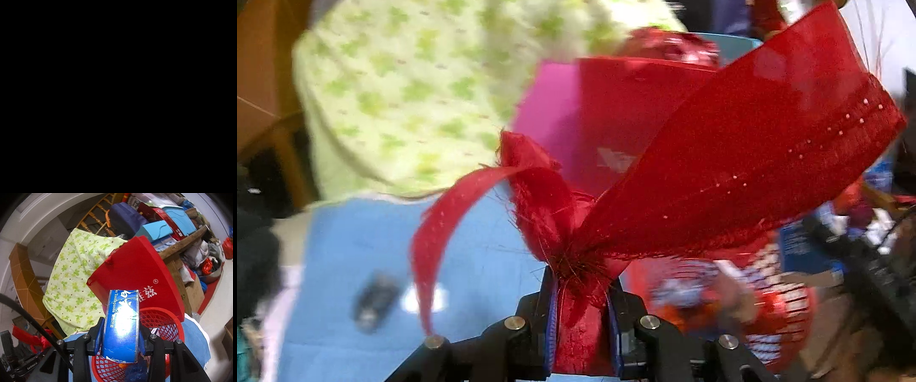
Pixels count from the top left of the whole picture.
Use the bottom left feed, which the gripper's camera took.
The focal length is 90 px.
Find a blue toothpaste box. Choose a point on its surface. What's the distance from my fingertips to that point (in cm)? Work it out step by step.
Where the fingertips would meet: at (118, 319), depth ≈ 12.9 cm
Blue toothpaste box: at (122, 322), depth ≈ 9.8 cm
Forward = object depth - fingertip depth = 9.8 - 12.9 = -3.1 cm
Right of the fingertips ≈ 0.4 cm
Down from the fingertips ≈ -0.5 cm
Distance = √(forward² + right² + down²) = √((-3.1)² + 0.4² + (-0.5)²) = 3.2 cm
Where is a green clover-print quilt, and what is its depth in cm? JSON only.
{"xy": [73, 274], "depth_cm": 112.4}
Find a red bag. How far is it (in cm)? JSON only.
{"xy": [138, 274], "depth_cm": 24.3}
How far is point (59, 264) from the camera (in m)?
1.108
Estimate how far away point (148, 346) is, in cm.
6.6
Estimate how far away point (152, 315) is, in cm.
25.1
